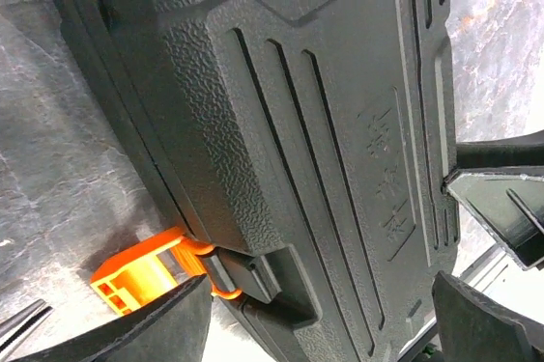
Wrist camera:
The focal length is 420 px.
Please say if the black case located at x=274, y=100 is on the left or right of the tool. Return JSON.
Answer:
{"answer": "left"}
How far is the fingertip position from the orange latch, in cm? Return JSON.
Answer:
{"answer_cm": 7.5}
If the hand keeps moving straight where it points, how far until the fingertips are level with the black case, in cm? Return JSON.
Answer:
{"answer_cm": 2.3}
